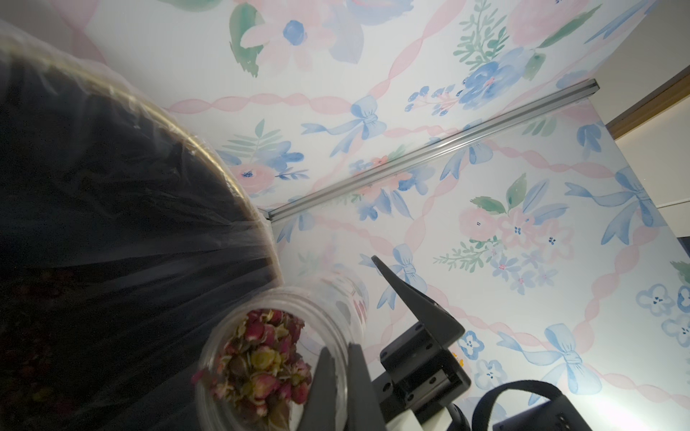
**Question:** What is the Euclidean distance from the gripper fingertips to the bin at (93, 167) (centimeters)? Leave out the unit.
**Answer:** 18.3

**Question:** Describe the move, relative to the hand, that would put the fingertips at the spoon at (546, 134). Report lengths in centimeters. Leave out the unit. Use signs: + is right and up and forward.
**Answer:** no spoon in view

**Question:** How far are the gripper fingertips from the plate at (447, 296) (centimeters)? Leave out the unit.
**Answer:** not visible

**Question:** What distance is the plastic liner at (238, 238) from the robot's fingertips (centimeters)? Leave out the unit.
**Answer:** 13.9

